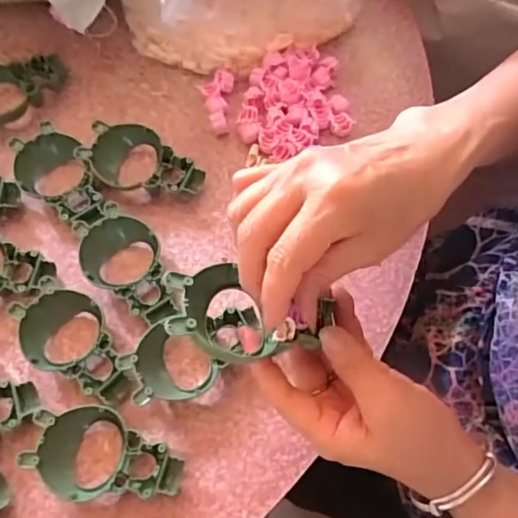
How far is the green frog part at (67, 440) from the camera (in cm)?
35.0
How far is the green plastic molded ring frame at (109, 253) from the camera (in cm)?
40.1
